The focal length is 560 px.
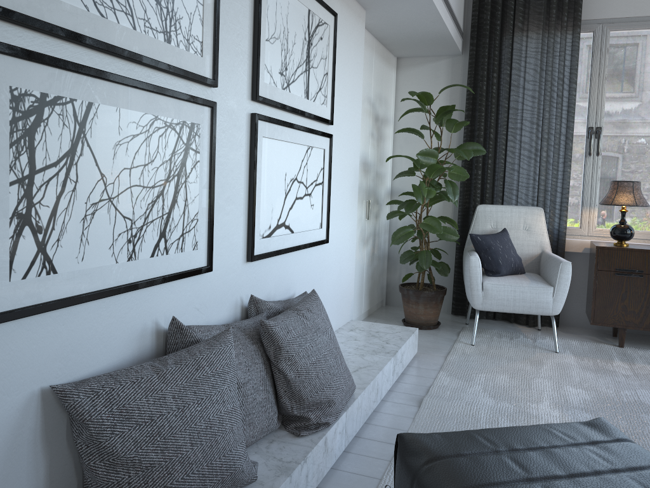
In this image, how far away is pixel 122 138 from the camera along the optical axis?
135 cm

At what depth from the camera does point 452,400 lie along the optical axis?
2.42 metres

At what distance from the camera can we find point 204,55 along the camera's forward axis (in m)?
1.64

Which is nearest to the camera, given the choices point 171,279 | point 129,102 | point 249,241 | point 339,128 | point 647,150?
point 129,102

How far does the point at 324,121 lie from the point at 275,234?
678 mm

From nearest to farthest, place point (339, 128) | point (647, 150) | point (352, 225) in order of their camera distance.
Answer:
1. point (339, 128)
2. point (352, 225)
3. point (647, 150)

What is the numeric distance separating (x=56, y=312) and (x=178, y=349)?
397 mm

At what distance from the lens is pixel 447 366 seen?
291 centimetres

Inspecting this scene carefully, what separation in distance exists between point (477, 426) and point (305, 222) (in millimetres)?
1072

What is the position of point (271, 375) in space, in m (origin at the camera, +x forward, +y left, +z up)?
(1.77, 0.17, -0.48)

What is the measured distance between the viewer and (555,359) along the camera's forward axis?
3107mm

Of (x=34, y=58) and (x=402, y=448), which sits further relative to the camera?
(x=402, y=448)

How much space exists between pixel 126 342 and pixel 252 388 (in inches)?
16.0

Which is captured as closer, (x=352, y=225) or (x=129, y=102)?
(x=129, y=102)

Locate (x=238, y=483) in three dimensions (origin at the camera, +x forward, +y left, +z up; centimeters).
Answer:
(138, 21, -64)

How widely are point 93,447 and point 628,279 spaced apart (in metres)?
3.13

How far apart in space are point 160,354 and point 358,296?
7.37 ft

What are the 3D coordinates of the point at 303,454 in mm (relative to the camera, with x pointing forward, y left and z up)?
(1599, 62, -662)

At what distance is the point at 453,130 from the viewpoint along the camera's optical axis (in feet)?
11.2

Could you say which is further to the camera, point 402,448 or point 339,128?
point 339,128

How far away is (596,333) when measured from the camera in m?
3.72

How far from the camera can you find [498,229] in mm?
3755

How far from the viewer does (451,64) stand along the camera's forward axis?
4111 millimetres
